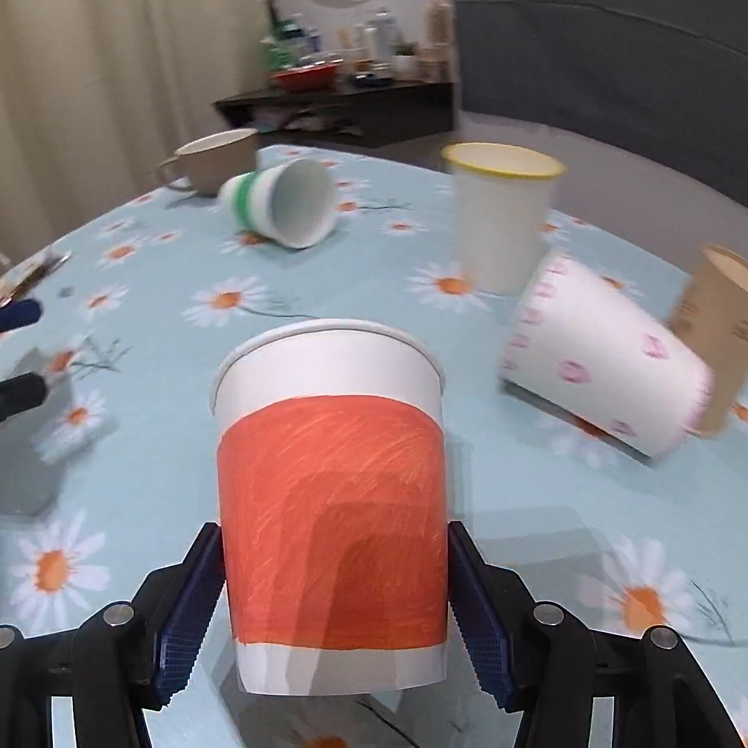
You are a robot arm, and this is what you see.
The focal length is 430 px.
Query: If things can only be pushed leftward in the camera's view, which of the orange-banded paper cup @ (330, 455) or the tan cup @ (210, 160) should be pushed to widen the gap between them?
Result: the tan cup
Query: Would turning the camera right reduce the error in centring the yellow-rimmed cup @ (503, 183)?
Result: yes
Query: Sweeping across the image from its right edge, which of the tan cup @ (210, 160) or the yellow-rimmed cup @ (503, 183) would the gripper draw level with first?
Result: the yellow-rimmed cup
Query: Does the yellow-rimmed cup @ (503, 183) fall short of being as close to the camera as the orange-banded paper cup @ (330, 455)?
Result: yes
